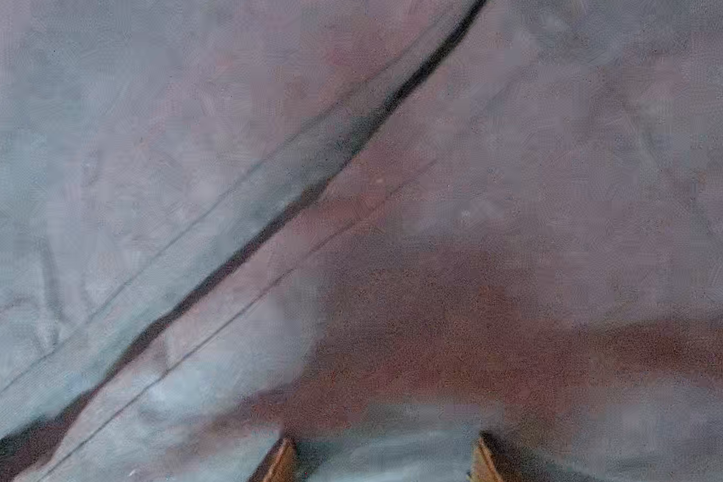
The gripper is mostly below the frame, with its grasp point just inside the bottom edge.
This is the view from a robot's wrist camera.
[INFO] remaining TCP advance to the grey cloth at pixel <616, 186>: 2.2 centimetres
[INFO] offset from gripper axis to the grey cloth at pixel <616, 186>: right: 5.6 centimetres, up: 6.4 centimetres
